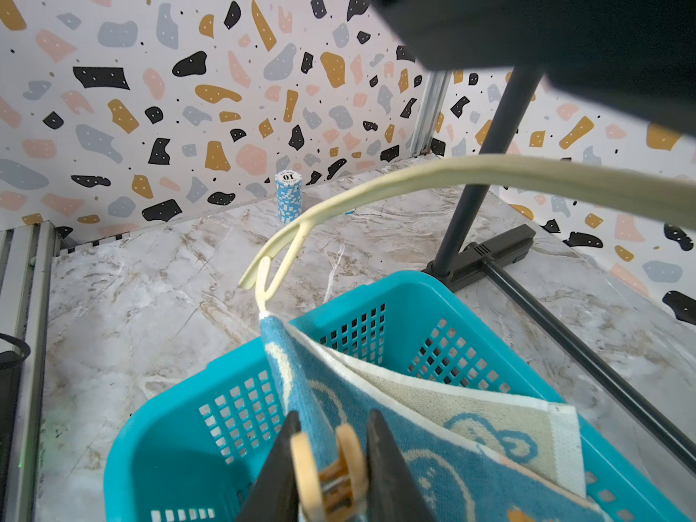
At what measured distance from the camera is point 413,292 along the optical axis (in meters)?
0.27

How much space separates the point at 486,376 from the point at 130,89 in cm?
52.2

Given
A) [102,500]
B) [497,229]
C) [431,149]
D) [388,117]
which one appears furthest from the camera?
[431,149]

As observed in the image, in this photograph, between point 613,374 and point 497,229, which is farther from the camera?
point 497,229

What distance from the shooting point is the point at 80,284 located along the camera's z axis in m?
0.35

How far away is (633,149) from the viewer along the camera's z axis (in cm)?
43.4

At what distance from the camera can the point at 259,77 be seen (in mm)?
456

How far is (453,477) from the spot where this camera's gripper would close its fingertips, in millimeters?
126

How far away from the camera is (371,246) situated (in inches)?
17.79

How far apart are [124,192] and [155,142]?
0.306 feet

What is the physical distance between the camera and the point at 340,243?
450 millimetres

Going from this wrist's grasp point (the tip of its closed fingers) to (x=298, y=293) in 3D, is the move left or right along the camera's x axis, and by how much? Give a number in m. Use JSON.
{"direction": "left", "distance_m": 0.061}

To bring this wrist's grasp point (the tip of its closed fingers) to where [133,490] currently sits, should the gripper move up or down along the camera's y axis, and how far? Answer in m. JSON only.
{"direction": "down", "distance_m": 0.064}

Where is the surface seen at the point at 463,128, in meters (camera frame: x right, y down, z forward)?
(0.245, -0.263, 0.635)

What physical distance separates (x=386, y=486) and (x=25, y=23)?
515 mm

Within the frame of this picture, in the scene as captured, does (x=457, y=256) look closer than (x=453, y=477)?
No

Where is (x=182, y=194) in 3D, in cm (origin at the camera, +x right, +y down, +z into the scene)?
(-28.9, -10.8, 49.6)

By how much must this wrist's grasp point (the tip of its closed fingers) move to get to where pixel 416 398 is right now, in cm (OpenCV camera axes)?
(5.3, 4.2, 12.0)

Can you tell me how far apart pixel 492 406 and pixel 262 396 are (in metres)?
0.17

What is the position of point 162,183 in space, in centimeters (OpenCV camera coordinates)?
(-30.7, -12.0, 46.8)

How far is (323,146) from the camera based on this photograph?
1.951 ft

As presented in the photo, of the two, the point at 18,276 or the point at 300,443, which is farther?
the point at 18,276

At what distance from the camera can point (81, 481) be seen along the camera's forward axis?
0.748 feet

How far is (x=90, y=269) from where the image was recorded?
0.36m

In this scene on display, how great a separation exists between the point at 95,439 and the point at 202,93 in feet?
1.38

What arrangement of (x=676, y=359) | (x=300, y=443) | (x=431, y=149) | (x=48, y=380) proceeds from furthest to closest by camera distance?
(x=431, y=149)
(x=676, y=359)
(x=48, y=380)
(x=300, y=443)

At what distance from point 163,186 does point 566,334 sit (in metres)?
0.60
